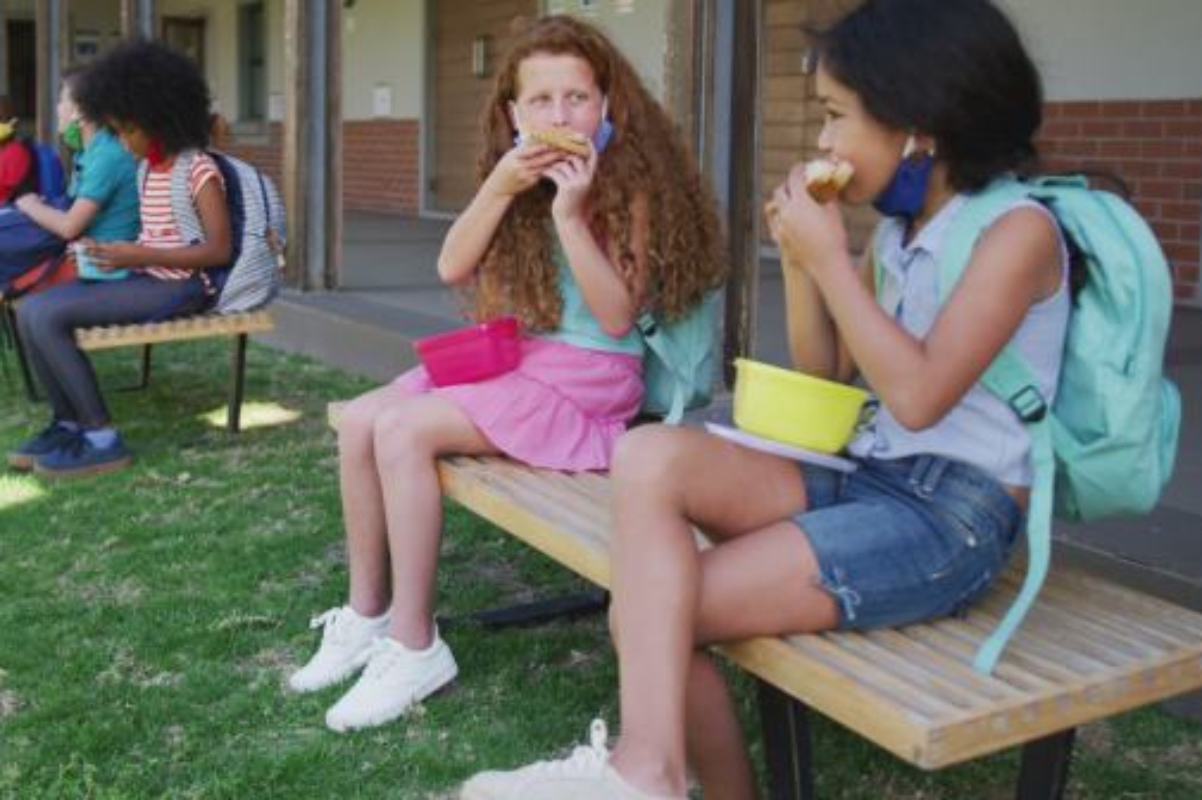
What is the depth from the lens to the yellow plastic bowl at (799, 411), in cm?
207.4
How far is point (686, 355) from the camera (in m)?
2.861
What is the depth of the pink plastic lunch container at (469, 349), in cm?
287.1
